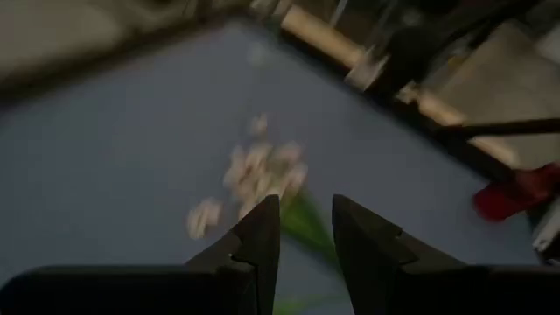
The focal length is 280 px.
distance camera to pixel (385,99) ... 59.0 cm
sensor-to-pixel (214,199) distance ... 33.3 cm
camera proximity pixel (359,252) vs pixel (515,59) ... Pixel (359,252)
nearer item, pixel (213,60) vs pixel (159,243) ... Pixel (159,243)
